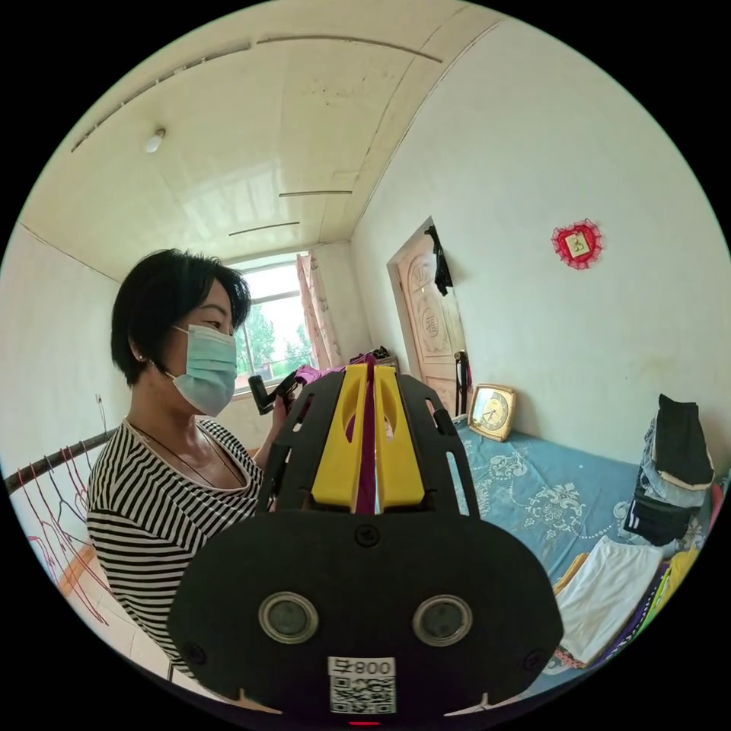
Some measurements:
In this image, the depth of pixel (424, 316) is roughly 2.370 m.
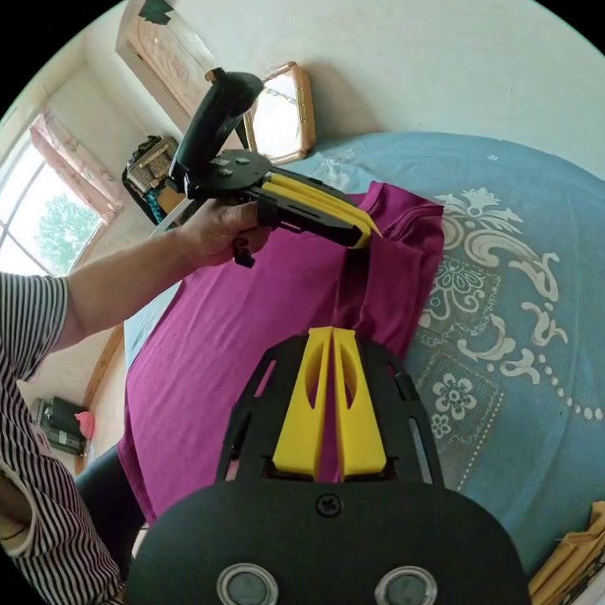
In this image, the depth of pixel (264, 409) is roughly 0.071 m.
